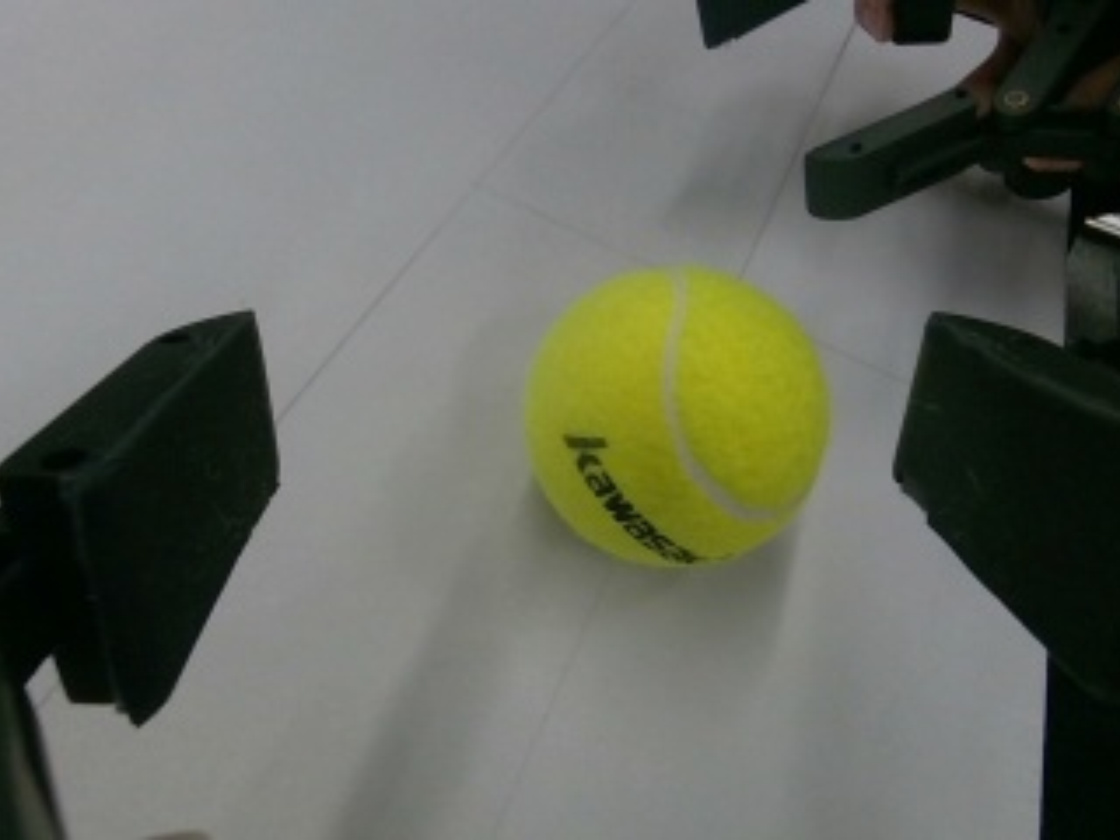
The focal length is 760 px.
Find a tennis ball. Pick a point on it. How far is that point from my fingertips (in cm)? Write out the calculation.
Where the fingertips would meet: at (572, 387), depth ≈ 10.8 cm
Tennis ball: at (677, 400), depth ≈ 14.1 cm
Ahead = object depth - fingertip depth = 14.1 - 10.8 = 3.3 cm
Right of the fingertips ≈ 2.1 cm
Down from the fingertips ≈ 0.1 cm
Straight-line distance = sqrt(ahead^2 + right^2 + down^2) = sqrt(3.3^2 + 2.1^2 + 0.1^2) = 3.9 cm
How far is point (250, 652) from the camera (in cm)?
16.2
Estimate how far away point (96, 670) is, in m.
0.069
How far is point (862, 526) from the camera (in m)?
0.206
